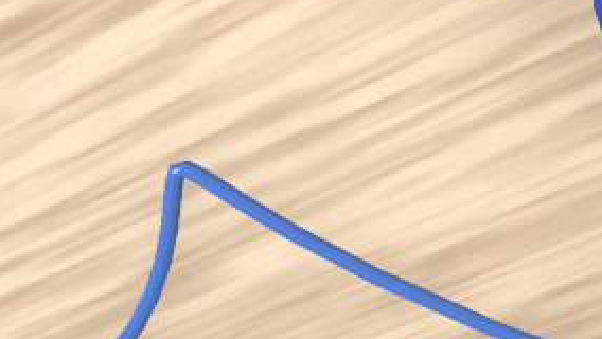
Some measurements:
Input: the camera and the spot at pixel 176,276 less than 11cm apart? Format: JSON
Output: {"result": false}
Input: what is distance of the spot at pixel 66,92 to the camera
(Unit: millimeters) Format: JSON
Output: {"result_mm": 248}
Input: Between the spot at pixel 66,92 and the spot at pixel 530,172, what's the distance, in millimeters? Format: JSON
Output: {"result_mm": 147}
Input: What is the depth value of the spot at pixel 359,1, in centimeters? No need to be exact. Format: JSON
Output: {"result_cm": 22}
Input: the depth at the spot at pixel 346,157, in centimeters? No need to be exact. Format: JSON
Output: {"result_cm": 23}
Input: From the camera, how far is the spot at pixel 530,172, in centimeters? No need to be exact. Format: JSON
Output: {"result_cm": 22}
